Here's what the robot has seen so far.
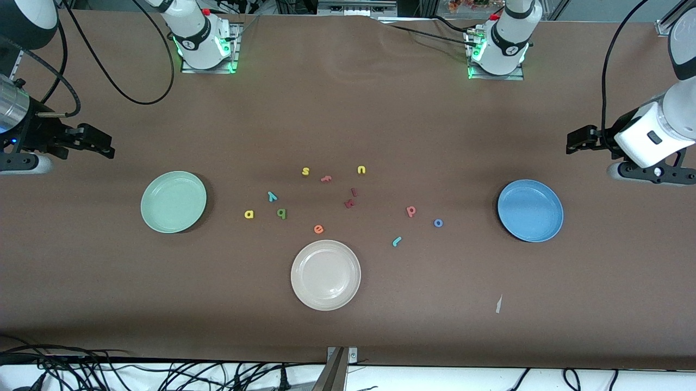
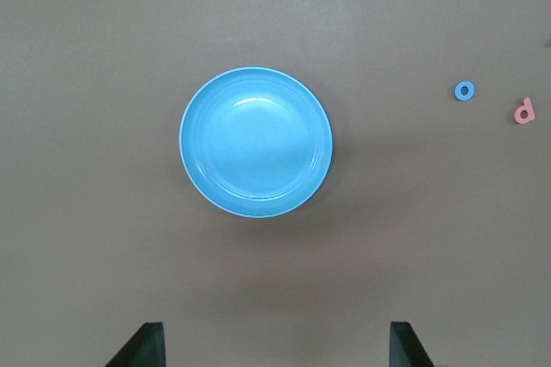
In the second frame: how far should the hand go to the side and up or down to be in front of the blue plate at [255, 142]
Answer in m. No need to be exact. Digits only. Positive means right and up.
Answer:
[-0.05, 0.09]
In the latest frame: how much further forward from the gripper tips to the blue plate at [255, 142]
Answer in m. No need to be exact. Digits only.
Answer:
0.36
